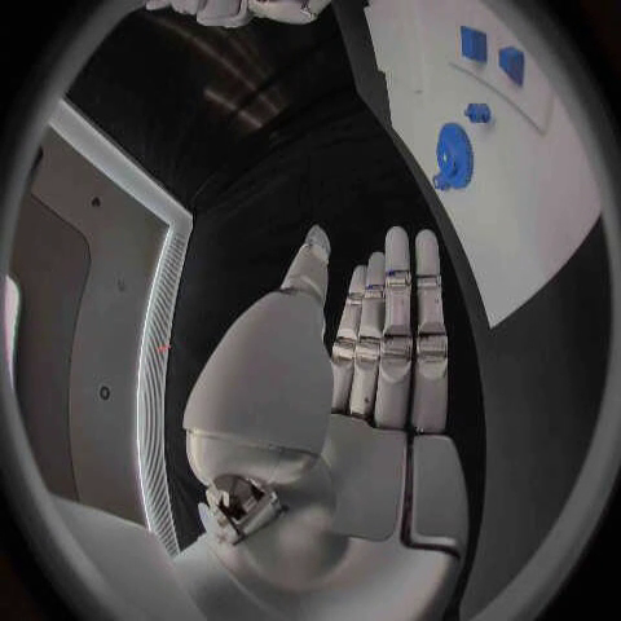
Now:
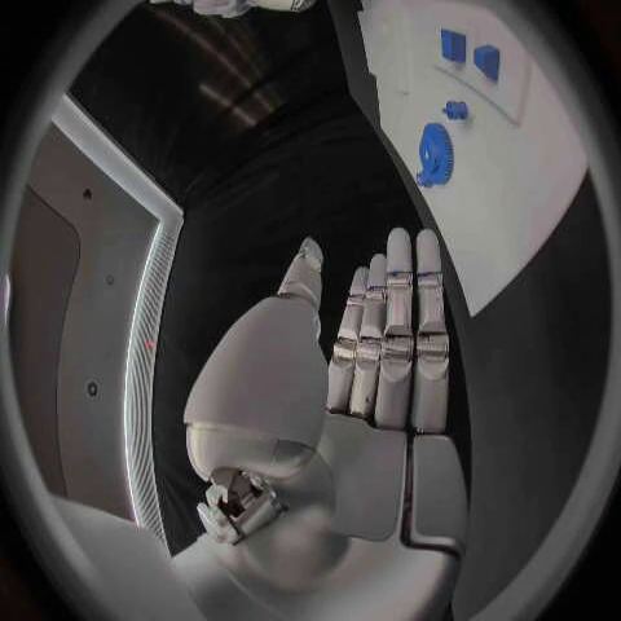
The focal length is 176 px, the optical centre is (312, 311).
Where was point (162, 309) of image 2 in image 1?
[173, 314]
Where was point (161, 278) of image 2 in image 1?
[172, 283]
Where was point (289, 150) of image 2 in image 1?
[296, 151]
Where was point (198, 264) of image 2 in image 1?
[208, 268]
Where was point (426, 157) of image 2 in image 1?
[444, 159]
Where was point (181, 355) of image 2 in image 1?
[193, 358]
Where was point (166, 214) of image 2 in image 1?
[175, 219]
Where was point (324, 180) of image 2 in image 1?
[333, 180]
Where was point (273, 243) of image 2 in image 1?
[283, 246]
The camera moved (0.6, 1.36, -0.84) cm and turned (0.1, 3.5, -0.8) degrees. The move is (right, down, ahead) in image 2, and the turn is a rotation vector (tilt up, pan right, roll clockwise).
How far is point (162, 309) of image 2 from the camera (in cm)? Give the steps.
In image 1: (173, 314)
Lens distortion: too large to triangulate
Estimated depth: about 132.6 cm
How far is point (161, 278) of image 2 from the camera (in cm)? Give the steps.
In image 1: (172, 283)
Lens distortion: too large to triangulate
Estimated depth: about 134.8 cm
